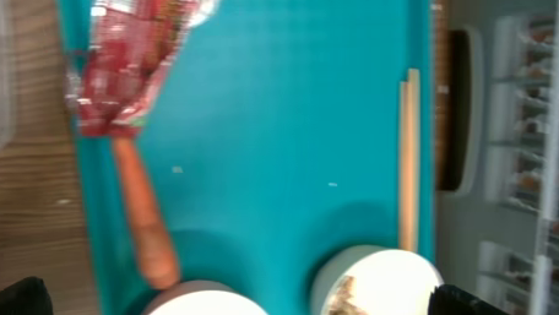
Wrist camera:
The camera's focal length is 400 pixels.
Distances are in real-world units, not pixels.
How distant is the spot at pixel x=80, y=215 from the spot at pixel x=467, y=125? 349 millimetres
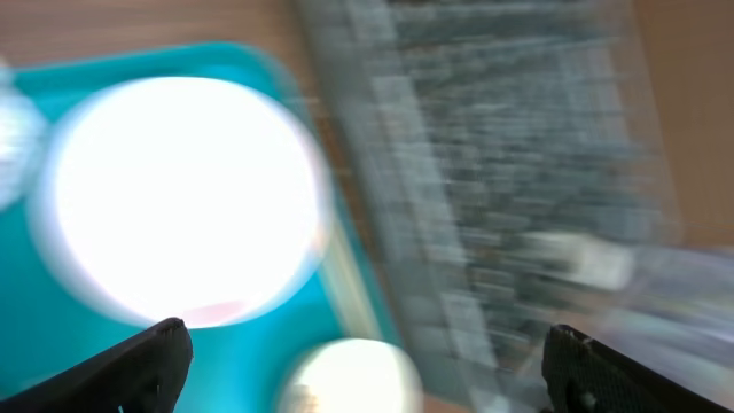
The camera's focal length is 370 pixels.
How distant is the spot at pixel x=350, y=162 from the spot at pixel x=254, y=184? 99 millimetres
